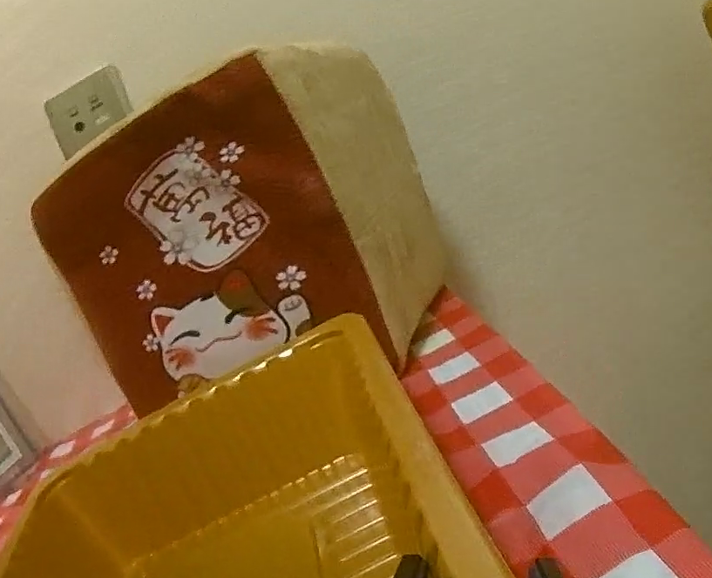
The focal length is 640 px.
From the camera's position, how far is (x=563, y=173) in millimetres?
675

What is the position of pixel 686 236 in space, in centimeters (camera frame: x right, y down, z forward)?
(38.3, -7.5, 69.9)

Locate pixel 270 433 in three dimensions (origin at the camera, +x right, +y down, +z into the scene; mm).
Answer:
(-44, 70, 318)

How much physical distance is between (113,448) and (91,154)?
203 mm

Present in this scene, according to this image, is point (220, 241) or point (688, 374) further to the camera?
point (688, 374)

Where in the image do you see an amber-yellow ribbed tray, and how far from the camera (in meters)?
(271,477), 0.313 meters

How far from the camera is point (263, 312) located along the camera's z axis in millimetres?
407

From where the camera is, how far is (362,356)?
0.917 ft

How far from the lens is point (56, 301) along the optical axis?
65.7cm

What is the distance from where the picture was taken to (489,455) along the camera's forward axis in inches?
10.76

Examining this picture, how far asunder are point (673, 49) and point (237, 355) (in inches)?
23.04

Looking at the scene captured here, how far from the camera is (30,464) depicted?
61.6cm

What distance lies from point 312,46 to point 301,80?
0.212ft

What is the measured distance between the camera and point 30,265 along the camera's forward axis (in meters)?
0.648

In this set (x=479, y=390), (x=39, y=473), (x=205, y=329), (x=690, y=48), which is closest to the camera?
(x=479, y=390)

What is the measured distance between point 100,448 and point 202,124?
19.1cm

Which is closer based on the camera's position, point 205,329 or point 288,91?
point 288,91

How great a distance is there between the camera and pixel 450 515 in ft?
0.429
